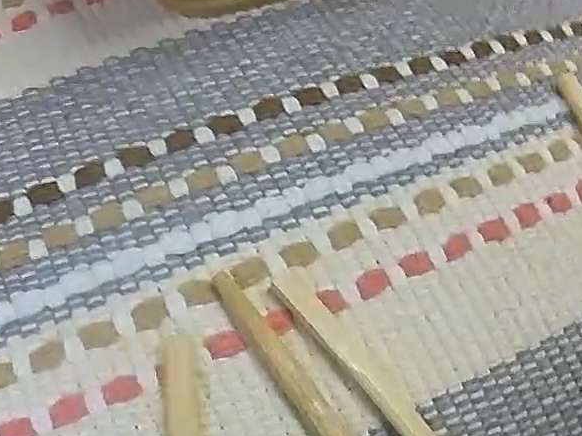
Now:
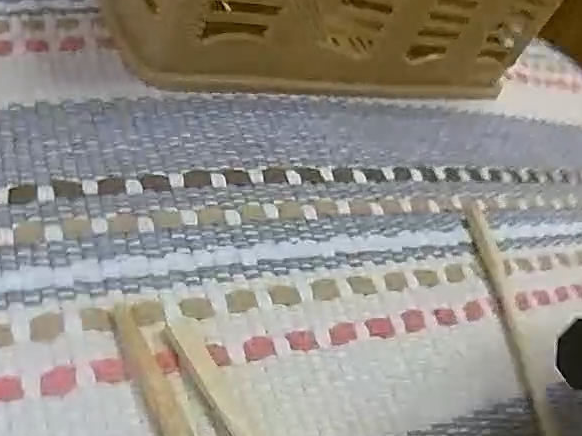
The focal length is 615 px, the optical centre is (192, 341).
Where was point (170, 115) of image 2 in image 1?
[223, 44]
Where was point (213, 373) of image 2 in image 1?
[330, 323]
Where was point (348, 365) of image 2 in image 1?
[469, 280]
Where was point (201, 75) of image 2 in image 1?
out of view
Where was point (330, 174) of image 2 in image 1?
[407, 68]
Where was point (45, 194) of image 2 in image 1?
[113, 168]
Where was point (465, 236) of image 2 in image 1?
[561, 106]
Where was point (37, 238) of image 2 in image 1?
[117, 218]
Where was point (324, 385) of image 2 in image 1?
[447, 308]
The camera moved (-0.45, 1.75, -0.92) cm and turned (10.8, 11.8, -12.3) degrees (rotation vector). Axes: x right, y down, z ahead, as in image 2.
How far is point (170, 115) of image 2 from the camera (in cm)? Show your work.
Same point in image 1: (223, 44)
Lens distortion: too large to triangulate
Depth ≈ 18.7 cm
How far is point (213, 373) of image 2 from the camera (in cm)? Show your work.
Same point in image 1: (330, 323)
Lens distortion: small
With the camera's turn undone = (330, 323) rotated by (-10.8, -11.8, 12.3) degrees = (191, 455)
Parallax in y = 455 − 373 = 82 px
Pixels from centre = 455 − 341 = 114 px
Depth = (focal length × move down − pixels from centre × move ahead) ÷ parallax = (615 × 1.75 − 114 × (-0.92)) ÷ 82 = (1076.25 − (-104.88)) ÷ 82 = 1181.13 ÷ 82 = 14.4 cm
